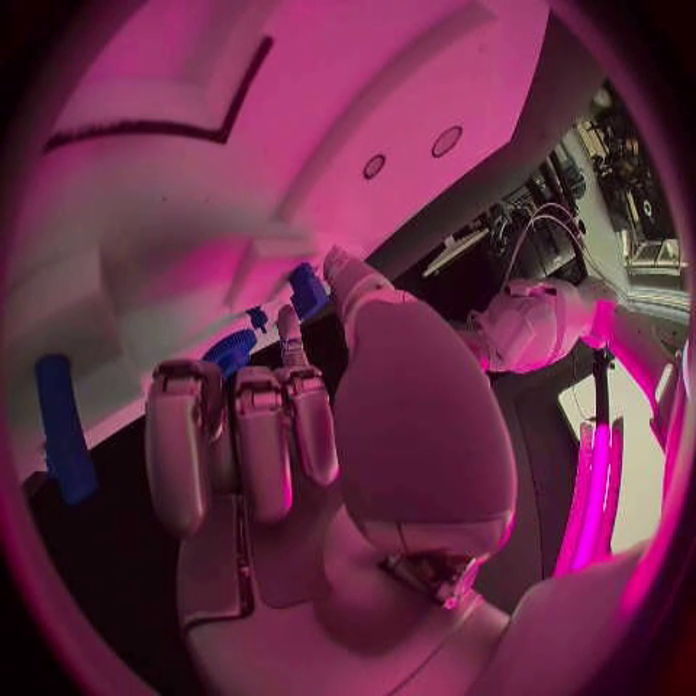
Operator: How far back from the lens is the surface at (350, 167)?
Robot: About 7.0 centimetres.
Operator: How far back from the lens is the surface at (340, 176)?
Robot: About 7.2 centimetres.
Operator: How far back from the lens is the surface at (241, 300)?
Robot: About 11.2 centimetres.
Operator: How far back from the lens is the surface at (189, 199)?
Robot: About 4.5 centimetres.
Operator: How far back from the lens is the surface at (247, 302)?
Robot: About 12.0 centimetres.
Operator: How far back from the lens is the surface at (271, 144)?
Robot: About 4.9 centimetres.
